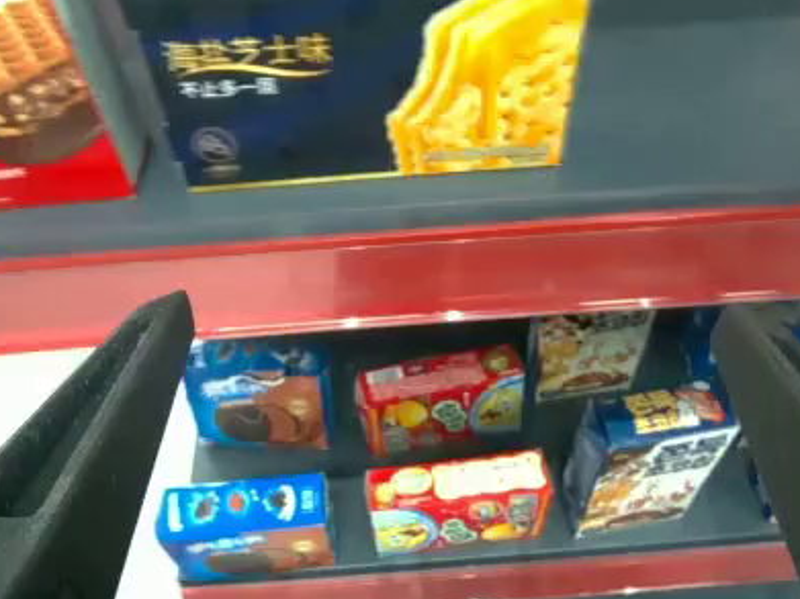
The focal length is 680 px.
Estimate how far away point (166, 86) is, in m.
0.24
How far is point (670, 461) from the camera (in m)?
0.54
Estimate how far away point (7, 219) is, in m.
0.28
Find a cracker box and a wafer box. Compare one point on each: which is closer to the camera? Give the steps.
Cracker box: pixel (469, 501), depth ≈ 57.9 cm
Wafer box: pixel (332, 82), depth ≈ 24.5 cm
Compare the depths: 24.5 < 57.9
Answer: wafer box
